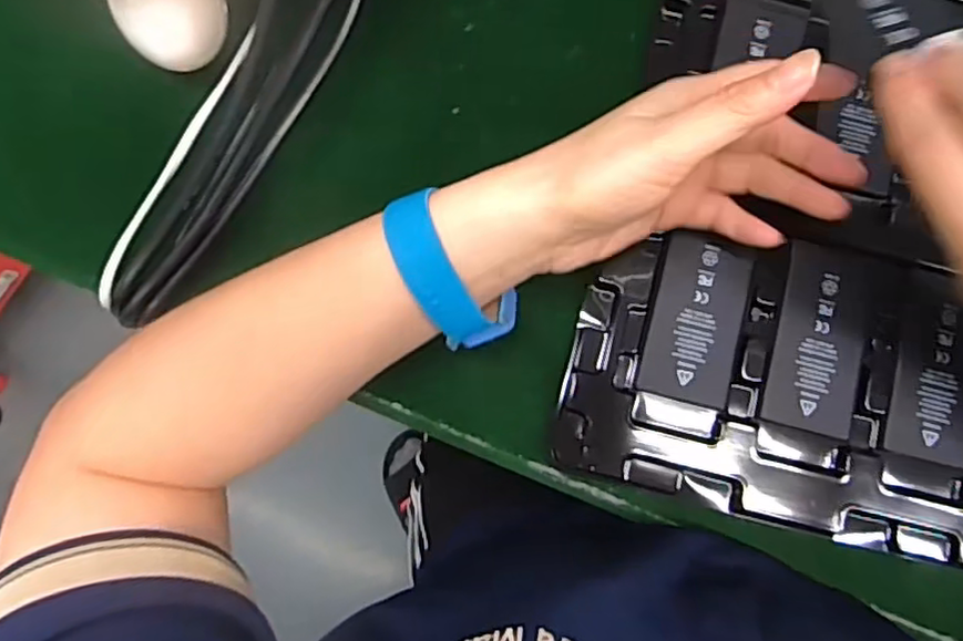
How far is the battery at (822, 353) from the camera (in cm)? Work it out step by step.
Edges: (838, 251), (803, 430)
True size ≈ 8.6 cm
Size in pixels = √((838 - 803)² + (430 - 251)²) = 182 px
Focal length ≈ 720 px
Depth = focal length · true size / size in pixels = 720 · 8.6 / 182 = 34.0 cm
